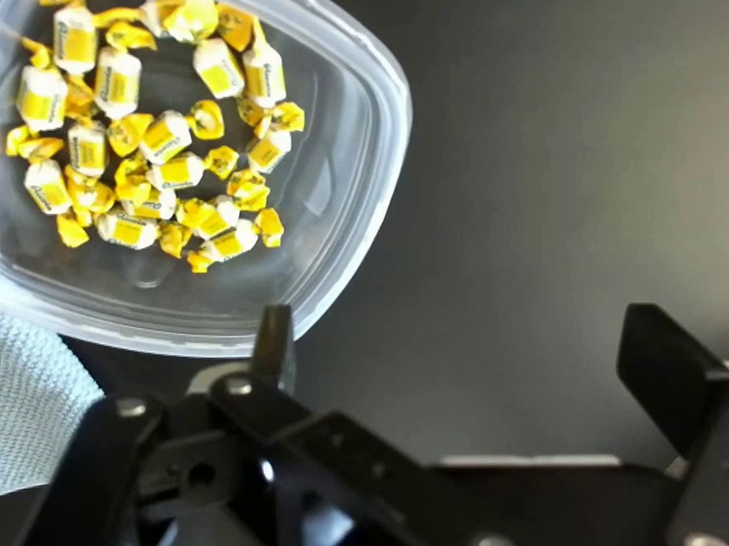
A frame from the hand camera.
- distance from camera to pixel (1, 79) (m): 0.229
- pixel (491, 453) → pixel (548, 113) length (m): 0.285
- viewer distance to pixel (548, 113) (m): 0.301
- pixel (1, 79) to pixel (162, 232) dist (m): 0.096
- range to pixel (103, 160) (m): 0.265
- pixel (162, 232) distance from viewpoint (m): 0.298
